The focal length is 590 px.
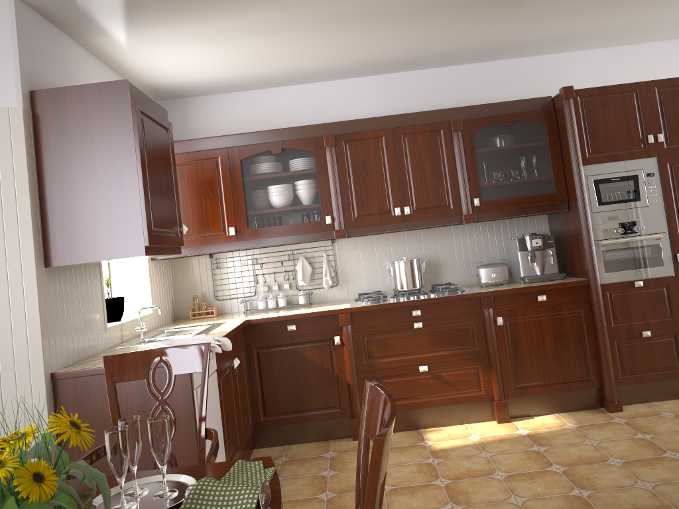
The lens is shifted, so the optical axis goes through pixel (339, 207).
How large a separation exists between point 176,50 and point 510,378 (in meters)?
2.85

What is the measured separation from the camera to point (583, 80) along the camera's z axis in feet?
14.4

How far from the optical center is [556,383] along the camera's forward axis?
3670mm

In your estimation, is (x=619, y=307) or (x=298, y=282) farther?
(x=298, y=282)

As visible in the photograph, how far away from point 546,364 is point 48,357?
2816 millimetres

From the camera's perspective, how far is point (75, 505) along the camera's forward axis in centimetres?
86

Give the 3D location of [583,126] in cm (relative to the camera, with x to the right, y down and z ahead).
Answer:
(157, -52, 378)

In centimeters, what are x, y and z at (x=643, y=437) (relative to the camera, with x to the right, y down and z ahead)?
(161, 122, 311)

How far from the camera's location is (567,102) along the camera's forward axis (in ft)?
12.2

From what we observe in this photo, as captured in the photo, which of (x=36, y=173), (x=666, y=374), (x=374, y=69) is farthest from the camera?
(x=374, y=69)

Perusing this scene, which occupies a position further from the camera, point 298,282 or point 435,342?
point 298,282

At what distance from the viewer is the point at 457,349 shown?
3.69m

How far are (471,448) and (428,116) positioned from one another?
2.07 meters

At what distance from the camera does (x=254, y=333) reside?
3708mm

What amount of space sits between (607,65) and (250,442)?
366 cm

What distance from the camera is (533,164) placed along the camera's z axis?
3881 mm

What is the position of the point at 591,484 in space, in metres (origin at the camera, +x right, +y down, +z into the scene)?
(1.13, 1.25, 2.64)

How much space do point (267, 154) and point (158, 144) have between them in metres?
1.15

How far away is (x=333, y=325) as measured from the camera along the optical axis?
3.71 metres

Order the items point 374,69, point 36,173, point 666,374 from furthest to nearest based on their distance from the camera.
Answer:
point 374,69 > point 666,374 > point 36,173

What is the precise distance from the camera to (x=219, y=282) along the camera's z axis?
4310 mm

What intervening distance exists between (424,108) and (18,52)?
2745 millimetres
